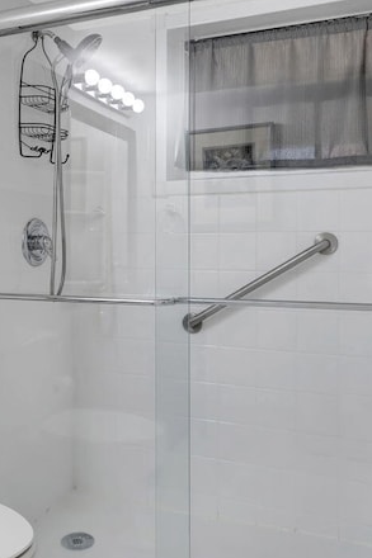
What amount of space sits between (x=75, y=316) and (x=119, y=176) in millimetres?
481

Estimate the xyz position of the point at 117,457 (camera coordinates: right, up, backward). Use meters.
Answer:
(-0.23, -0.58, -1.99)

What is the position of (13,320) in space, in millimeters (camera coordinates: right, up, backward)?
(-586, -139, -2035)

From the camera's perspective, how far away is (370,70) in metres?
1.90

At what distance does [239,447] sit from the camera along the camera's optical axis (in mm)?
2281

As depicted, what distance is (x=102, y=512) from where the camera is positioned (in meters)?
2.02

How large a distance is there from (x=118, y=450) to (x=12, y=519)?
537 millimetres

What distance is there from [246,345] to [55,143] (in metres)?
0.97

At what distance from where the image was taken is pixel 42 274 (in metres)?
1.98

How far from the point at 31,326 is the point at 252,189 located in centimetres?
87

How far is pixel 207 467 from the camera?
2306 millimetres

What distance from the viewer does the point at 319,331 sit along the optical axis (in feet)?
7.08

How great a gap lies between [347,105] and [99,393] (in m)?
1.20

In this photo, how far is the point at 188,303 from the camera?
1.92 metres

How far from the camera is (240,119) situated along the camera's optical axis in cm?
192

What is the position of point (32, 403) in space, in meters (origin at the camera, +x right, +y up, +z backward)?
(-0.53, -0.43, -2.08)

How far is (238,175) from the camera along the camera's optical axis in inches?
79.1

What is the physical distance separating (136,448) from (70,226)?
74cm
